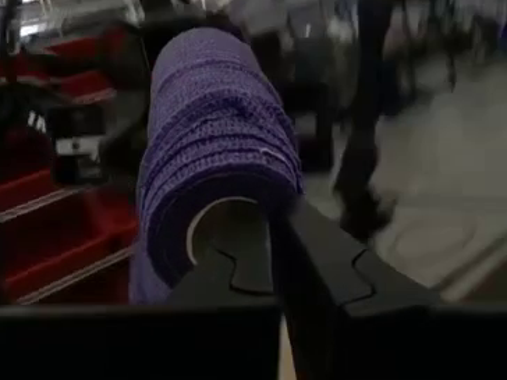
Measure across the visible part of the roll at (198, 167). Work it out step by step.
True size ~ 3.8 cm
Opposite edges: (142, 163), (301, 176)
Size in pixels = sqrt((301 - 142)**2 + (176 - 163)**2) = 160 px
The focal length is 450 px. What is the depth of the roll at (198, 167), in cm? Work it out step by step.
Distance from the camera = focal length * true size / size in pixels = 450 * 3.8 / 160 = 10.7 cm
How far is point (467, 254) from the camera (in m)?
2.125
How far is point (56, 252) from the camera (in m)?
1.753
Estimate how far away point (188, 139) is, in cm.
10.4
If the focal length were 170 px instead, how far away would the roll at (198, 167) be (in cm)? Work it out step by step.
Distance from the camera = focal length * true size / size in pixels = 170 * 3.8 / 160 = 4.0 cm
